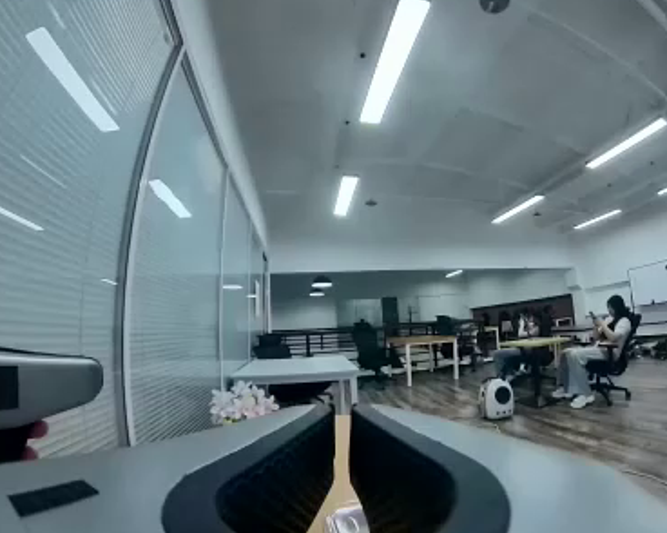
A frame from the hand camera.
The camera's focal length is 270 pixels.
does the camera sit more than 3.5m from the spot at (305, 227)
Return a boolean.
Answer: True
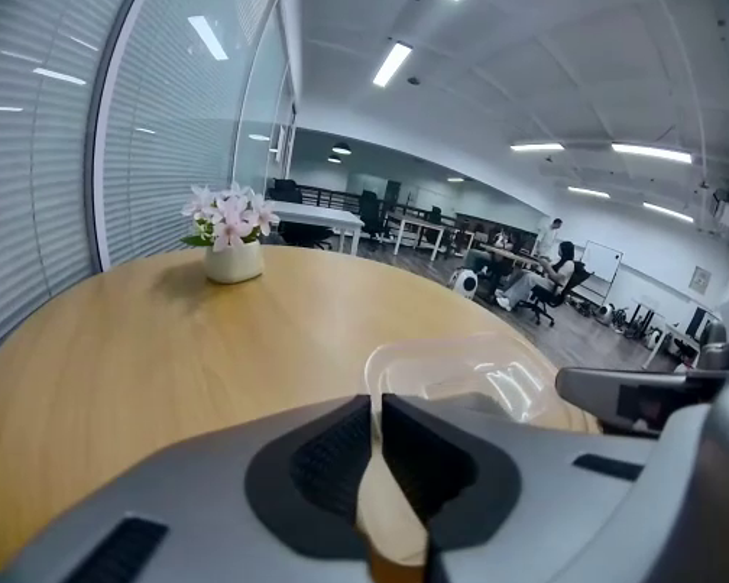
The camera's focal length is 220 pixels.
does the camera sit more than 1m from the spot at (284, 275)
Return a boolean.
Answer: False
